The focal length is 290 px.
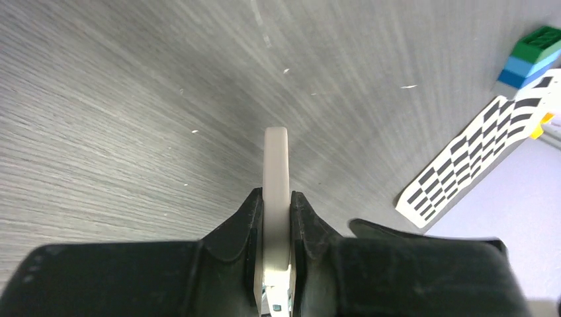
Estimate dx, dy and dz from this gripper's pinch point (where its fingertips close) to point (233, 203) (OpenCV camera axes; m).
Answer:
(-0.038, 0.020, 0.102)

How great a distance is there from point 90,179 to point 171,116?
0.193 ft

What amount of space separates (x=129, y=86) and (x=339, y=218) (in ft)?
1.066

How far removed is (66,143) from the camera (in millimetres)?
146

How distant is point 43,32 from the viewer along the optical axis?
0.377 feet

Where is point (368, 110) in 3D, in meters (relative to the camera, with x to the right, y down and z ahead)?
(0.086, -0.047, 0.277)

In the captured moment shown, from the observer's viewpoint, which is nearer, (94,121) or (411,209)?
(94,121)

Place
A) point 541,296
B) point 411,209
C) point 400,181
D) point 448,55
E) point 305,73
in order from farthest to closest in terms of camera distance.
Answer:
point 541,296
point 411,209
point 400,181
point 448,55
point 305,73

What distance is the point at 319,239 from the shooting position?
0.270 ft

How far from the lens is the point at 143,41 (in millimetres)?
136

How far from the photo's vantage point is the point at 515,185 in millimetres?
780

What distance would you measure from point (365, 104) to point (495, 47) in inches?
8.39

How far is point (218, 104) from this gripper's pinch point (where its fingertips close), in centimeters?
7.2

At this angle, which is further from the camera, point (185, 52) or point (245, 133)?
point (245, 133)

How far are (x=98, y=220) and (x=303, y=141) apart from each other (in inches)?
6.49

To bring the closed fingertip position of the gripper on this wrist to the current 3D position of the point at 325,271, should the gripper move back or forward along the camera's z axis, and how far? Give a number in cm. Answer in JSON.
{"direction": "back", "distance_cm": 10.6}

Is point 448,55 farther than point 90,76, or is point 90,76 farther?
point 448,55

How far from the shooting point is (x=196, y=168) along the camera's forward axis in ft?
0.668

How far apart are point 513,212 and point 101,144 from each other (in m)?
0.958

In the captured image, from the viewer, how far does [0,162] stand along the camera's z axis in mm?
135

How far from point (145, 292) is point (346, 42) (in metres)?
0.213

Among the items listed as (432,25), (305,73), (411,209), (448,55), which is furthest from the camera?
(411,209)

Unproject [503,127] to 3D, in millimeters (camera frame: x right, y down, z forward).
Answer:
(455, -66, 576)

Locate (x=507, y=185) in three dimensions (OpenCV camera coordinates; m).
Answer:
(0.633, 0.074, 0.789)

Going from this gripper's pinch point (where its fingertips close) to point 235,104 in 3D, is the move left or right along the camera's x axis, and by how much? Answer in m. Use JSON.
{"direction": "left", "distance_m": 0.027}

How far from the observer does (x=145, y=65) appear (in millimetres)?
143

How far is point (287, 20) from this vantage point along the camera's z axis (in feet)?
0.560
